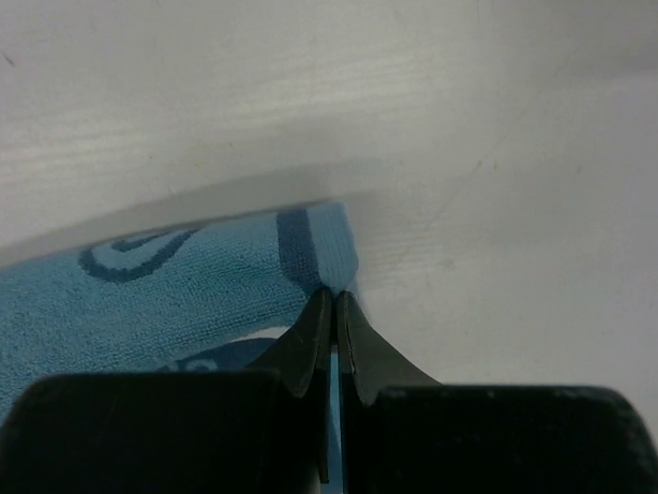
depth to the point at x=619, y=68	7.3 in
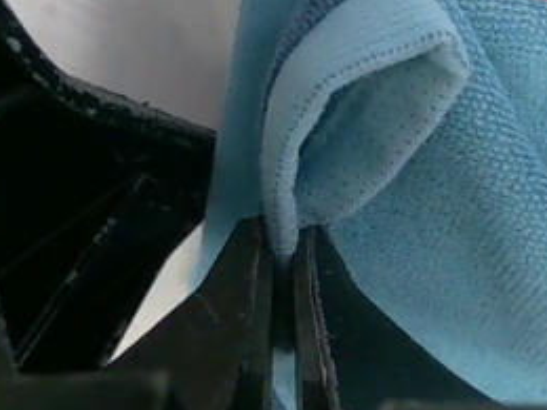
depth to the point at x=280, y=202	5.2 in
